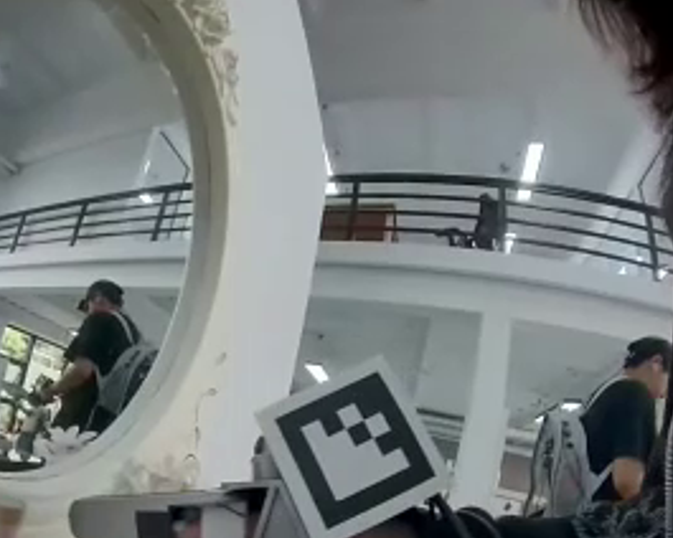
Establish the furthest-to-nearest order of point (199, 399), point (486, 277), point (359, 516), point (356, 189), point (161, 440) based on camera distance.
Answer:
point (356, 189), point (486, 277), point (199, 399), point (161, 440), point (359, 516)

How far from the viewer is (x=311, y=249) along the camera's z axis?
4.075 ft

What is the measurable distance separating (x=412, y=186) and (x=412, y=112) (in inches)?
62.64

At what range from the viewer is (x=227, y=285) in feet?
1.88

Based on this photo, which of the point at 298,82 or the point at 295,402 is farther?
the point at 298,82

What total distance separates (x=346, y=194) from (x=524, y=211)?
173.3cm

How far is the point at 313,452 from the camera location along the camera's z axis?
0.14 m

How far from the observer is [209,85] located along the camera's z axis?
1.762 ft

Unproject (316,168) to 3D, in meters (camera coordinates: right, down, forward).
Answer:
(-0.055, -0.314, 1.289)

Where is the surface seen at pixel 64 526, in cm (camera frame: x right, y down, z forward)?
(-24.8, 23.3, 24.0)

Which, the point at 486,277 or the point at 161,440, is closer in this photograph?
the point at 161,440

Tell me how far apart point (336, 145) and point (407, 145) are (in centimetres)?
91.6

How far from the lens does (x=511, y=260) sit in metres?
3.17

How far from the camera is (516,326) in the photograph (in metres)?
3.04

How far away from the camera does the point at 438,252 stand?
3289 millimetres

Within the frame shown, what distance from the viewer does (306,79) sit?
1.17 m

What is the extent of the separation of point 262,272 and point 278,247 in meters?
0.12

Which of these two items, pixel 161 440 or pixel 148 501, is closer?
pixel 148 501

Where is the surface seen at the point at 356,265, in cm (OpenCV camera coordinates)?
(16.5, -3.2, 334.9)

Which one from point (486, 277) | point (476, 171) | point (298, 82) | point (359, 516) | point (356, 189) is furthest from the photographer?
point (476, 171)

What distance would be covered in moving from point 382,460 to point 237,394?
1.800 feet

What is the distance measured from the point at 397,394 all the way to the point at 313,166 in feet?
3.74

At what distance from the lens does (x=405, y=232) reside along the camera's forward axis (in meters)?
3.70
